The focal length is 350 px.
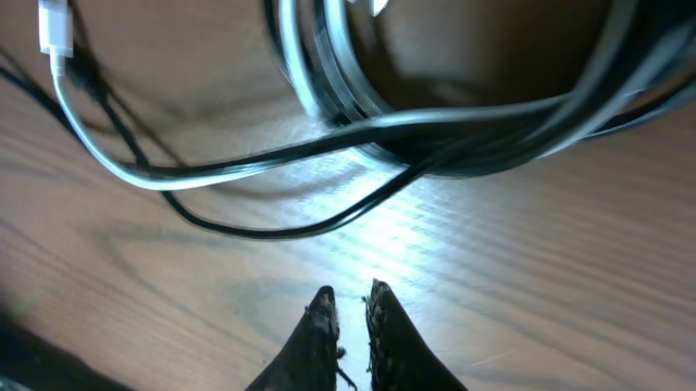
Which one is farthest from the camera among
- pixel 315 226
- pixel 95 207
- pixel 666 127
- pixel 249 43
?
pixel 95 207

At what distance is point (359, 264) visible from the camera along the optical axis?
15.7 cm

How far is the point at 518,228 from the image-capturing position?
127 mm

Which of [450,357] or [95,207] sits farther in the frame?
[95,207]

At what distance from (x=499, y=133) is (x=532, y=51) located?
2.5 centimetres

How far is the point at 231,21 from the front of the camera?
126 millimetres

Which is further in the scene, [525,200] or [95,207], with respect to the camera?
[95,207]

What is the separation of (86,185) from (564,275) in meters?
0.234

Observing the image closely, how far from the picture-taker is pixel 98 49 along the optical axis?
0.149 meters

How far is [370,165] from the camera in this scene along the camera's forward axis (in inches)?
5.27

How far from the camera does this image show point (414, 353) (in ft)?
0.205

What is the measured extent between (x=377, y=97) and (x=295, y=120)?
0.035m

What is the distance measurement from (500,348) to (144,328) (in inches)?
8.90

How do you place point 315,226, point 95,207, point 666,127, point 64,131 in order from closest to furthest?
point 666,127 → point 315,226 → point 64,131 → point 95,207

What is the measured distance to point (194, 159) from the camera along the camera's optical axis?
160 mm

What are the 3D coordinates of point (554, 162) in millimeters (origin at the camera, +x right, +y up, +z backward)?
(68, 10, -113)

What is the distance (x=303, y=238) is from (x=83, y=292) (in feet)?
0.634

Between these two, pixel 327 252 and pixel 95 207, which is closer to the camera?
pixel 327 252

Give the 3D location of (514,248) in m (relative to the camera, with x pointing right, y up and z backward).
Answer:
(0.063, -0.020, -0.131)

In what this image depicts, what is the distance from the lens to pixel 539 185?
0.118 metres

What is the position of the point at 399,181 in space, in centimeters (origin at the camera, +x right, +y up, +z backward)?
(2.0, 0.4, -12.8)

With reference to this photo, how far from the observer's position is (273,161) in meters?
0.142

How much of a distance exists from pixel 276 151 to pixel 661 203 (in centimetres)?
13.2
